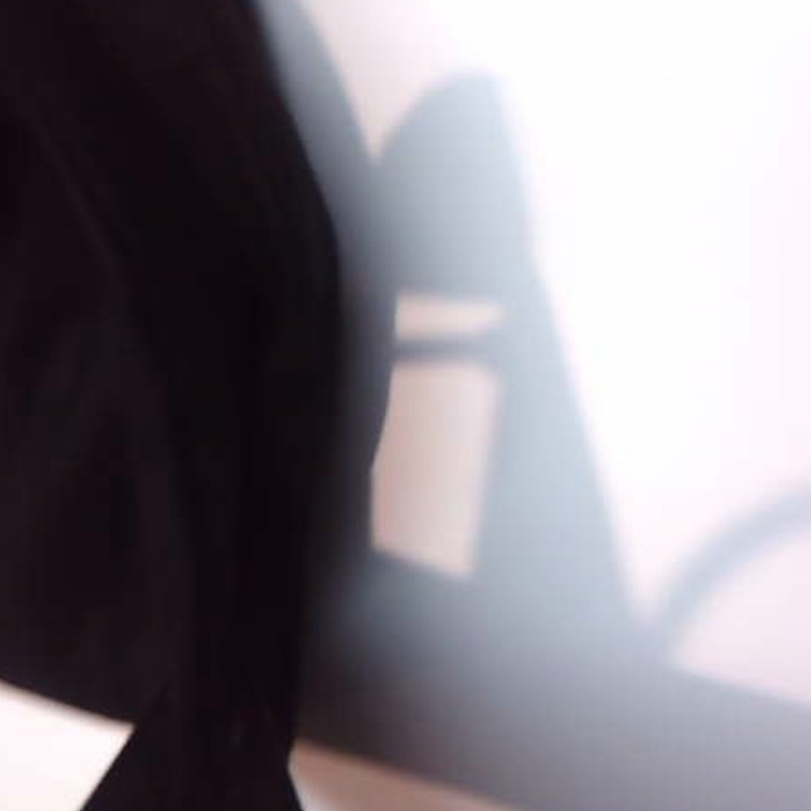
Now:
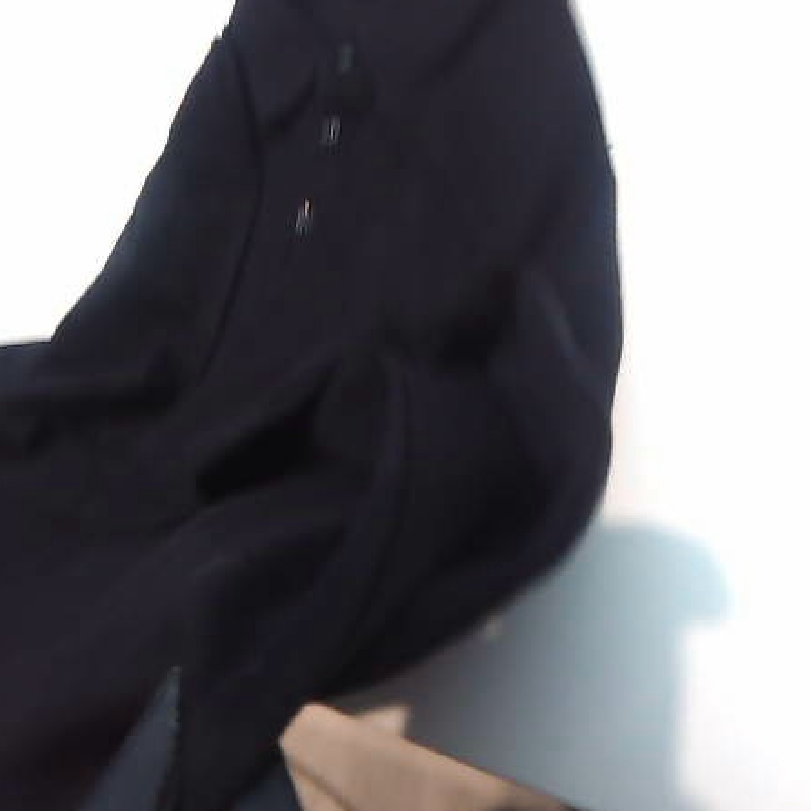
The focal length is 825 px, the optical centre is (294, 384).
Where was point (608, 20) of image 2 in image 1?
out of view
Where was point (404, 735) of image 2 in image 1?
out of view
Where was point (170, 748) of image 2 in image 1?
on the gripper
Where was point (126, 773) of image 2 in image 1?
on the gripper
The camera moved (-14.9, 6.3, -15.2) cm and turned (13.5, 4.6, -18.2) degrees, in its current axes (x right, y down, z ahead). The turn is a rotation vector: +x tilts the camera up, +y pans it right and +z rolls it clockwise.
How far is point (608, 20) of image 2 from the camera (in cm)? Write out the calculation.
Match in image 1: out of view, so can't triangulate
Depth by eye ≈ 33.1 cm
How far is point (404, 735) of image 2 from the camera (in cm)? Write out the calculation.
Match in image 1: out of view, so can't triangulate
Depth by eye ≈ 29.4 cm
